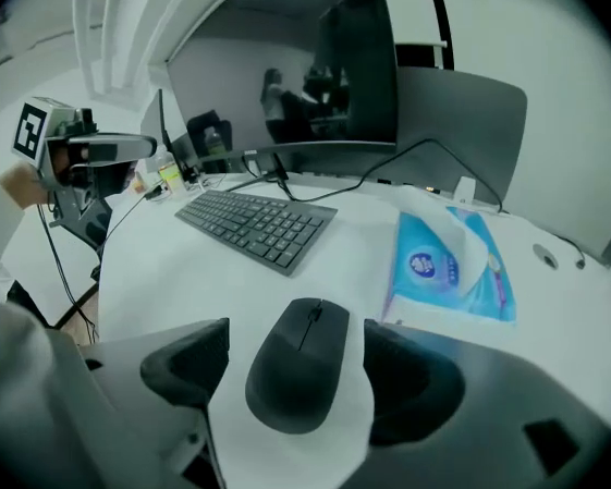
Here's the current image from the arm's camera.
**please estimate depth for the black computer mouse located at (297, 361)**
97 mm

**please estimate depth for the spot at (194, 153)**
701 mm

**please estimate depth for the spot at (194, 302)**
171 mm

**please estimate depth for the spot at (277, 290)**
177 mm

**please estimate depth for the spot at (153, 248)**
273 mm

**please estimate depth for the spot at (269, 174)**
439 mm

